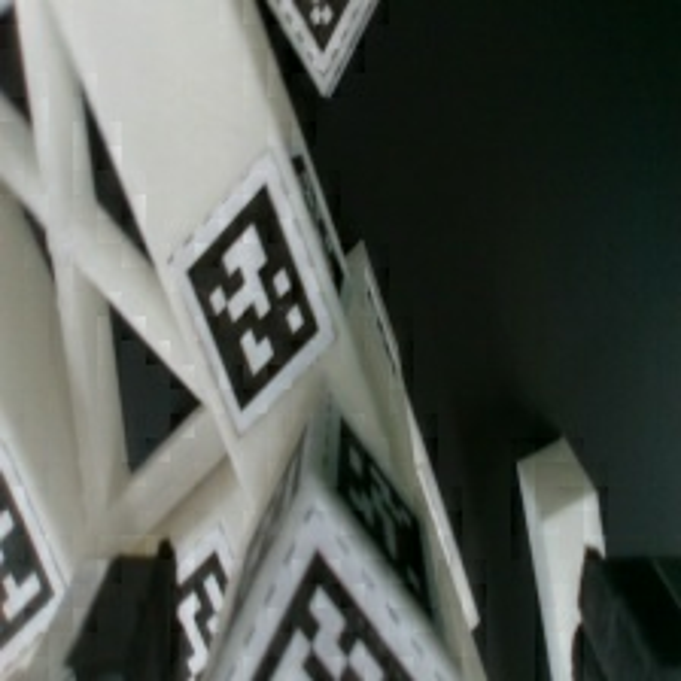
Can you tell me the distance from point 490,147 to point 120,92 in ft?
0.46

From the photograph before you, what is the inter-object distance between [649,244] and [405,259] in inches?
3.80

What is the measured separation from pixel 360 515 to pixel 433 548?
0.089ft

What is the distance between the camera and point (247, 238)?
0.09 m

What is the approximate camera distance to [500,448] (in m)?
0.21

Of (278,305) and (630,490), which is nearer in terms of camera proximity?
(278,305)

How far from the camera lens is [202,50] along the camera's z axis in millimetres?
90

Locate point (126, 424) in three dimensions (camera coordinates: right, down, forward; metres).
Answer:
(-0.095, 0.022, 0.210)

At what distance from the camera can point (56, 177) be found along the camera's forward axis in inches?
3.93

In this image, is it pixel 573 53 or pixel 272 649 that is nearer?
pixel 272 649

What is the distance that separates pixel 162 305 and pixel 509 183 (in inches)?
5.46

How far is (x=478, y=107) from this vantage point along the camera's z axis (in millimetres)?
187

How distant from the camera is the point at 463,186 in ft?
0.63

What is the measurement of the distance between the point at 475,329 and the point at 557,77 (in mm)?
62

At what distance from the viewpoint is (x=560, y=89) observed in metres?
0.18

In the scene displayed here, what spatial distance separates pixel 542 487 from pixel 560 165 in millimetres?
71

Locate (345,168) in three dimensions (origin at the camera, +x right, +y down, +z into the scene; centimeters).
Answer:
(0.0, -3.8, 19.2)

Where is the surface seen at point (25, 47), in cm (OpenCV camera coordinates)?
(-6.2, -3.2, 9.4)

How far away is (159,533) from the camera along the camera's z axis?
109 mm

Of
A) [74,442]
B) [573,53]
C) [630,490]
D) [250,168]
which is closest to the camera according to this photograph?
[250,168]

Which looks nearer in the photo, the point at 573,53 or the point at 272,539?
the point at 272,539

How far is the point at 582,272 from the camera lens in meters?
0.20

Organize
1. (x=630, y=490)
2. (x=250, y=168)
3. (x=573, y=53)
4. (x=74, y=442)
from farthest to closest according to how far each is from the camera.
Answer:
(x=630, y=490) > (x=573, y=53) > (x=74, y=442) > (x=250, y=168)
